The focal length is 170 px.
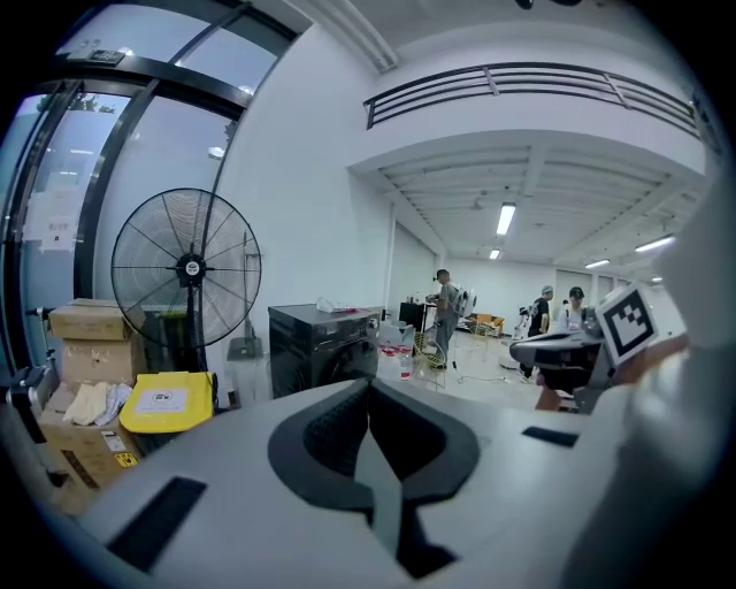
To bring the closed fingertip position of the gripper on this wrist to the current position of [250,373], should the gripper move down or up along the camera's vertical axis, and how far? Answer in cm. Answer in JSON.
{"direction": "down", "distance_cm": 51.1}

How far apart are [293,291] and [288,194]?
0.854 m

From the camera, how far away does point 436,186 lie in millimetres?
2353

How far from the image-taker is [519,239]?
3528 millimetres

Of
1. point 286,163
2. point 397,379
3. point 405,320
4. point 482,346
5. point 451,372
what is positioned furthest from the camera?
point 482,346

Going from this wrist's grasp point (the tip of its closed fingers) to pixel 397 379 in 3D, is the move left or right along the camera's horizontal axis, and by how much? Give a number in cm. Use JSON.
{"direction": "right", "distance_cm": 30.1}

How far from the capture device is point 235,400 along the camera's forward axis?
1.052 meters

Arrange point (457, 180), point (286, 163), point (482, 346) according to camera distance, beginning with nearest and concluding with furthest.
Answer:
point (286, 163) → point (457, 180) → point (482, 346)

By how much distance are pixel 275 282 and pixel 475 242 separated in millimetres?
5430

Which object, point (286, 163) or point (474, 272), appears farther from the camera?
point (474, 272)

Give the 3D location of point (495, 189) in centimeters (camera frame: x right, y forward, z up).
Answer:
(191.0, 200.2, 155.1)

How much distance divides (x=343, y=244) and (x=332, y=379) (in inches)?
58.52

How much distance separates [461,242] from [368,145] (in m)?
4.470

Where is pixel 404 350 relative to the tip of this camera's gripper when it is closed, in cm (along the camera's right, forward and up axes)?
(45.2, 191.4, -63.5)

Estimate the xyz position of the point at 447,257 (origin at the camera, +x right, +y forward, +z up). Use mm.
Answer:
(2919, 5817, 1307)

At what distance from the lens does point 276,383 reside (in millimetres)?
1053

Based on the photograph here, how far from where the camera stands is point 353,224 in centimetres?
204.6

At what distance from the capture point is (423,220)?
147.98 inches

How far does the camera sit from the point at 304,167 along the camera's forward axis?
1.372 meters

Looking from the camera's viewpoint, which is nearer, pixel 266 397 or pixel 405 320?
pixel 266 397

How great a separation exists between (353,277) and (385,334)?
89.3cm

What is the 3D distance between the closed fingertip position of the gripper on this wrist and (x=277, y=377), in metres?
1.219

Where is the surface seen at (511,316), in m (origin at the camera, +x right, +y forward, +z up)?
(4.752, 4.719, -0.768)

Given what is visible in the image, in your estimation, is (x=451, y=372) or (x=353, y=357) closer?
(x=353, y=357)

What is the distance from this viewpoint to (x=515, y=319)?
4628 mm

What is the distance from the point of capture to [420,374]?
2.550 meters

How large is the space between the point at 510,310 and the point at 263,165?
6.813 m
